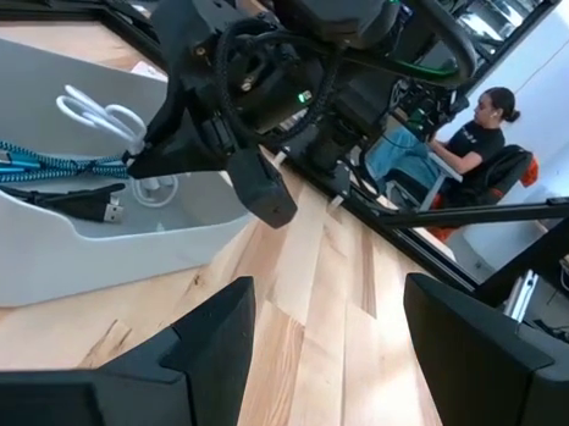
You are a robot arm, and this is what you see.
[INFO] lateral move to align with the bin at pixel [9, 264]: Left 142 millimetres.
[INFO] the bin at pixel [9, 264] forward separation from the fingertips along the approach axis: 67 millimetres.
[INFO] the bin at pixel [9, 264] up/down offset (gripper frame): Down 24 millimetres.
